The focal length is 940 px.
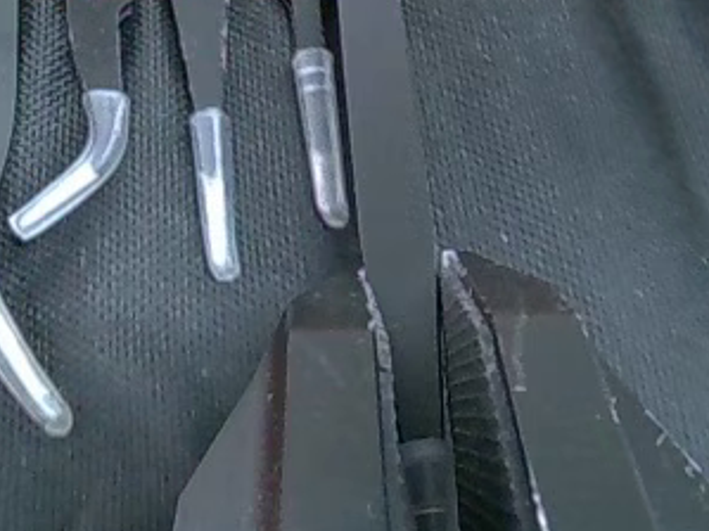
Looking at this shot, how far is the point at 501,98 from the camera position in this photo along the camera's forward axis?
0.126 meters

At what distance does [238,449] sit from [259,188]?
2.00 inches

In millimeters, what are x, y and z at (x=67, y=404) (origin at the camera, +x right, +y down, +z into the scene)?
(-31, 15, 100)

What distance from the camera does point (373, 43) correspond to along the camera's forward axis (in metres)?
0.113

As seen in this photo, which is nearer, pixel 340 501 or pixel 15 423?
pixel 340 501

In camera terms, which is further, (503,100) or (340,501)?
(503,100)

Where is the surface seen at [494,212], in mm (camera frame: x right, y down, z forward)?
(18, -7, 119)

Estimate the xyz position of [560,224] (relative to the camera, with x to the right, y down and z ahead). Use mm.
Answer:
(26, -5, 121)

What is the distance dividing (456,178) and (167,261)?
38 mm

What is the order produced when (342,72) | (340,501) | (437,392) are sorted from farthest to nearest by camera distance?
1. (342,72)
2. (437,392)
3. (340,501)

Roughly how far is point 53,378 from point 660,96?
0.295 ft

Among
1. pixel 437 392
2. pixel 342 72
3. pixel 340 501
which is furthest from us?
pixel 342 72

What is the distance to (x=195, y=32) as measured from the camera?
0.118 m

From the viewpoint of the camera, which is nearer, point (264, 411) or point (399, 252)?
point (264, 411)

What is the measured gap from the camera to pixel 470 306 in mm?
84

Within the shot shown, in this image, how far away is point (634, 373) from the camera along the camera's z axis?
0.114 metres

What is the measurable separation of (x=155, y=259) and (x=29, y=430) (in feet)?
0.076

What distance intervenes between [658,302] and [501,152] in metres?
0.027

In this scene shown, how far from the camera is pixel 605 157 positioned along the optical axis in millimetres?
126

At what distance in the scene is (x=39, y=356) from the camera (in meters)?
0.101

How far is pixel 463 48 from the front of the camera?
128 millimetres

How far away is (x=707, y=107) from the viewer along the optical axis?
0.133m
